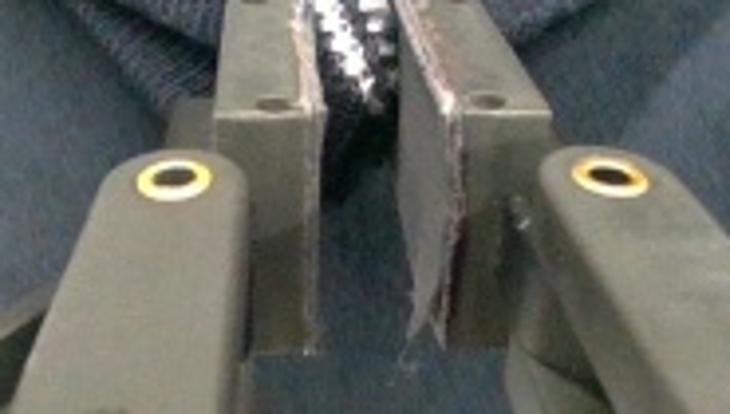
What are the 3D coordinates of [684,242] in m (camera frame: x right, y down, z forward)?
(0.026, 0.003, 0.072)

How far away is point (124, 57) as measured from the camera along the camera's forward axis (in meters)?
0.14

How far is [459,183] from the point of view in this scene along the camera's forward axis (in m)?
0.09

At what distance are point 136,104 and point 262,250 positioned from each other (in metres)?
0.06

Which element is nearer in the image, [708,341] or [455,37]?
[708,341]

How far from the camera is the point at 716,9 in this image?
0.17 metres

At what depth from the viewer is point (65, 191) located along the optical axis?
0.14 m

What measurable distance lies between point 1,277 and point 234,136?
0.07 m

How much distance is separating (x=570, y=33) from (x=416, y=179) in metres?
0.08

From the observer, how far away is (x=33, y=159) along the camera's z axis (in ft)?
0.44

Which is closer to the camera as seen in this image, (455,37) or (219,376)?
(219,376)

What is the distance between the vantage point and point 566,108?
161mm

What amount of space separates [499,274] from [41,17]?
0.307 ft

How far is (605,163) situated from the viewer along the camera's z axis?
82 mm

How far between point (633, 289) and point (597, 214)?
1.0 cm

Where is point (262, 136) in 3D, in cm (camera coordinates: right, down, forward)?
(-1.0, -0.7, 8.6)

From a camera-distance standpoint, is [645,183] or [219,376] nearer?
[219,376]

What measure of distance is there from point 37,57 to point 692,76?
0.398 feet

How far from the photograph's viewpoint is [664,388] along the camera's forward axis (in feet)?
0.19

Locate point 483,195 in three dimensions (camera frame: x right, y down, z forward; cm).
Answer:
(1.2, -0.1, 9.0)

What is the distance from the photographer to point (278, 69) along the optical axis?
0.09 metres
